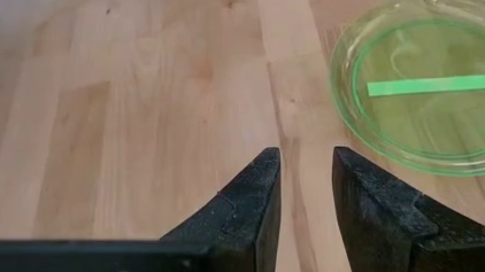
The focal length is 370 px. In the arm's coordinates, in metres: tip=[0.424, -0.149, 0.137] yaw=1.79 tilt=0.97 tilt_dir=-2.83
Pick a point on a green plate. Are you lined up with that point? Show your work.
Green plate: pixel (449, 87)
Where the gripper would land if lowered straight down: (323, 268)
Gap right in the image ≈ 0.100 m
Gap up in the image ≈ 0.117 m
Image right, in the arm's axes = (cos(yaw), sin(yaw)) = (cos(1.79), sin(1.79)) = (-0.217, 0.976)
Image up, in the arm's axes = (-sin(yaw), cos(yaw)) = (-0.976, -0.217)
Move = gap right × image right + gap up × image up = 0.100 × (-0.217, 0.976) + 0.117 × (-0.976, -0.217) = (-0.136, 0.072) m
Target = tip + move = (0.424, -0.149) + (-0.136, 0.072) = (0.288, -0.077) m
Distance to move = √((-0.136)² + 0.072²) = 0.154 m
Lined up (within 0.02 m)? 0.154 ≥ 0.02, so no
